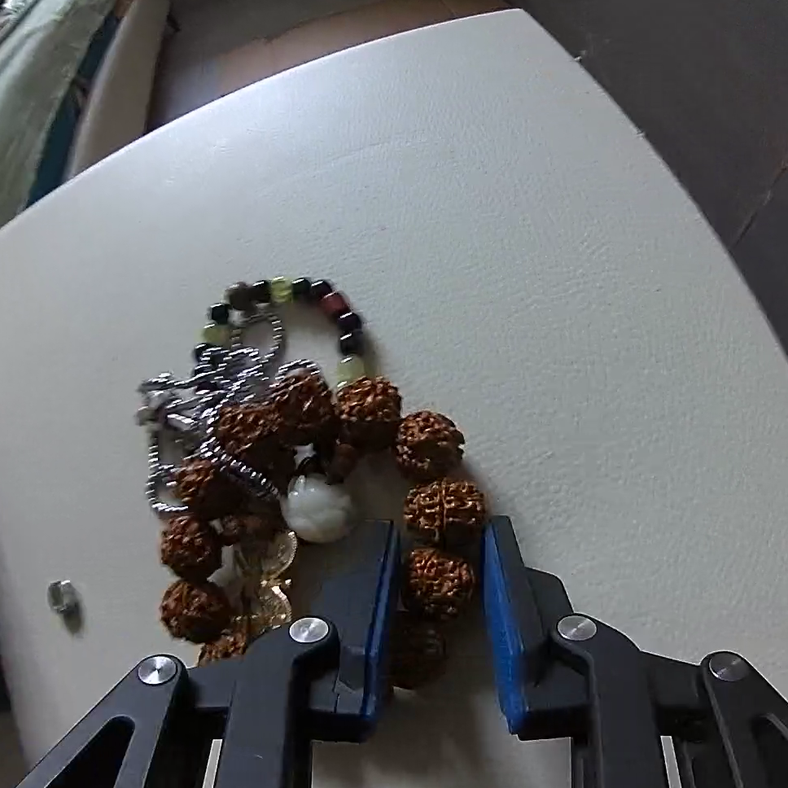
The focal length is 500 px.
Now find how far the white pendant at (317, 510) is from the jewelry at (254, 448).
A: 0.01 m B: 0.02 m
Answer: B
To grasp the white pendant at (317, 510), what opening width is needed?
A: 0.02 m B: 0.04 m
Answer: A
